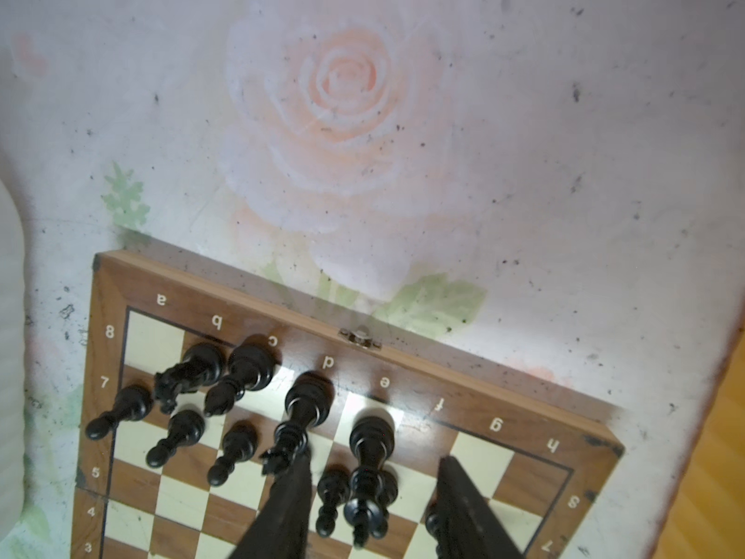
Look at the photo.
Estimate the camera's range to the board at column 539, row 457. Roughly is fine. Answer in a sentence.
It's 136 millimeters away.

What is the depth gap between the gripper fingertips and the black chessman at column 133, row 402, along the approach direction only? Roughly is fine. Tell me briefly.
Something like 45 millimeters.

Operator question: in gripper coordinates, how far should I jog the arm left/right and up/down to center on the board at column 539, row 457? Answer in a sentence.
You'd move 74 millimeters to the right and 33 millimeters down.

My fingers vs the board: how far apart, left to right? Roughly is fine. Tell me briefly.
Maybe 74 millimeters to the right.

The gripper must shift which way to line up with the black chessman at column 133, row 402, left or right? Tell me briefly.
Left, as far as I can tell.

